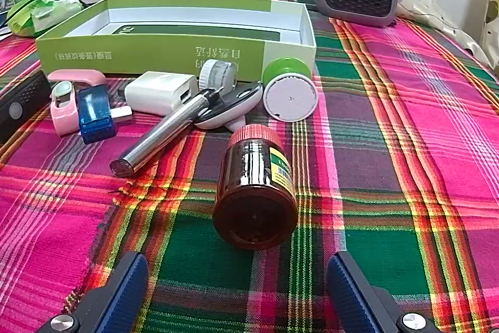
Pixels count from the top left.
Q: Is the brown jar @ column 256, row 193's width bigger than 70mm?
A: Nope.
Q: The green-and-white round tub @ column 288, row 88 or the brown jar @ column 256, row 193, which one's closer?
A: The brown jar.
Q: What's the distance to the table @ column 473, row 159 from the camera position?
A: 173mm.
